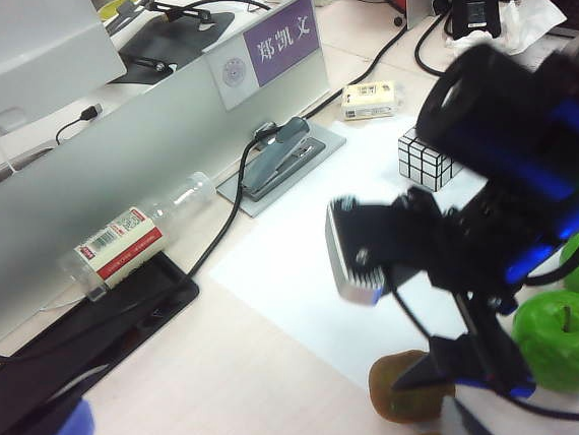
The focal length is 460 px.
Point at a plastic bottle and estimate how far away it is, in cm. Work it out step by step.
Pixel: (149, 226)
Endpoints: (76, 281), (208, 179)
Apparent span = sqrt((208 - 76)^2 + (281 - 179)^2) = 167 px
Physical span: about 19.7 cm
Depth = focal length * physical span / apparent span = 460 * 19.7 / 167 = 54.3 cm
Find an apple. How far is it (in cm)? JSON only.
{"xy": [565, 334], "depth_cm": 36.2}
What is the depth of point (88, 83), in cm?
61.8
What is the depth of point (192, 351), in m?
0.494
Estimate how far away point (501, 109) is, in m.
0.219
